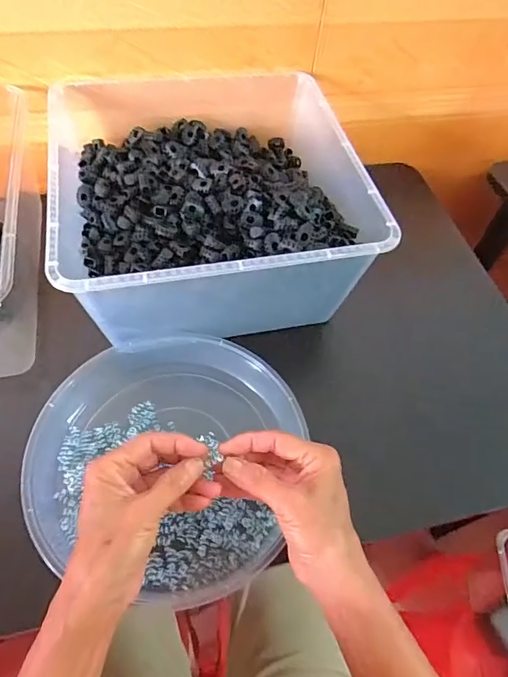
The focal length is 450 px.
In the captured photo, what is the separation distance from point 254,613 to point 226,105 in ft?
1.998

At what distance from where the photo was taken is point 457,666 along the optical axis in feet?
1.973

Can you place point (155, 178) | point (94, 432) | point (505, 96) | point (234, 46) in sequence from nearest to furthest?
point (94, 432) < point (155, 178) < point (234, 46) < point (505, 96)

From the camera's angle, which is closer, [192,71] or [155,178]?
[155,178]

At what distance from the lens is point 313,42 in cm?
52.8

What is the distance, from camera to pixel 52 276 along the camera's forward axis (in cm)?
34.7

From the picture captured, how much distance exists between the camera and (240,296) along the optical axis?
44.3 centimetres

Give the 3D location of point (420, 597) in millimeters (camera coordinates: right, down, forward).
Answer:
(245, 381, 666)

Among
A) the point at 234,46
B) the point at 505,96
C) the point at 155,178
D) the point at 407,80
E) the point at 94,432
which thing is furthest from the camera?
the point at 505,96

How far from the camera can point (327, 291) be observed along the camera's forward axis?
18.15 inches

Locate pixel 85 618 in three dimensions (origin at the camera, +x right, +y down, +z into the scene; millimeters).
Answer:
(-98, 163, 263)

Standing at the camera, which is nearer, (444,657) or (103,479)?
(103,479)

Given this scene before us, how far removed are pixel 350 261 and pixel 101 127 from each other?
0.345m

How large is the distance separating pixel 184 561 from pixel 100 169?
40.3 centimetres

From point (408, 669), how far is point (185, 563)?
17.4 centimetres

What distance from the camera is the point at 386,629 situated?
0.290 meters

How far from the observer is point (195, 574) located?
362 millimetres

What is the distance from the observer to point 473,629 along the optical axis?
0.609 meters

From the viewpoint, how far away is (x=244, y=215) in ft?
1.439

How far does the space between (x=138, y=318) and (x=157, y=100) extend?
0.291 metres

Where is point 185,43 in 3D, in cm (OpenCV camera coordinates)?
(-7.6, -32.5, 49.8)

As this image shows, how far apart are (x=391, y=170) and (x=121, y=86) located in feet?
1.561

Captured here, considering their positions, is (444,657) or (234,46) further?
(444,657)
